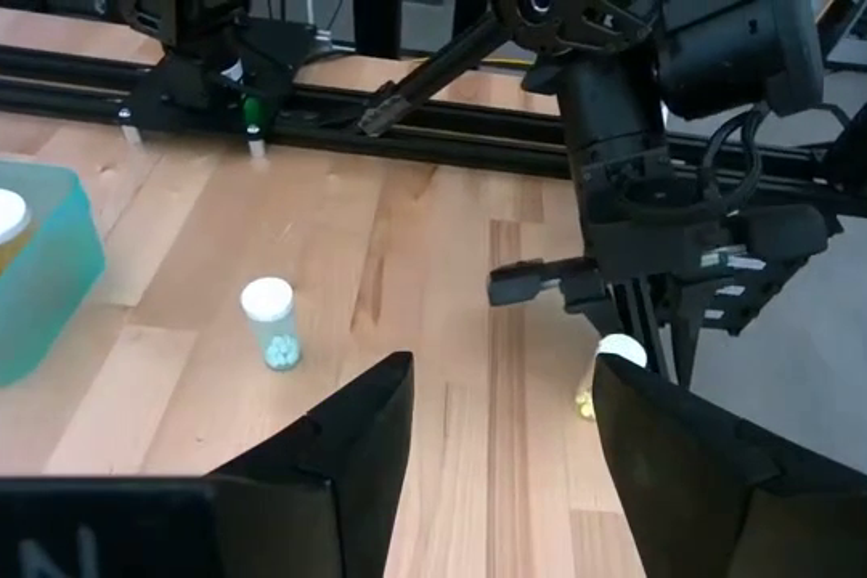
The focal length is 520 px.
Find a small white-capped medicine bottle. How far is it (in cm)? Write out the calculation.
Position in the image: (267, 296)
Edges: (250, 327), (295, 321)
Apparent size = sqrt((295 - 250)^2 + (327 - 321)^2) = 45 px
Actual size ≈ 2.4 cm
Depth = focal length * actual size / apparent size = 520 * 2.4 / 45 = 27.7 cm
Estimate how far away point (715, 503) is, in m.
0.062
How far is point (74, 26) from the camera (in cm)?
56.4
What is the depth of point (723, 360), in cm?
148.8
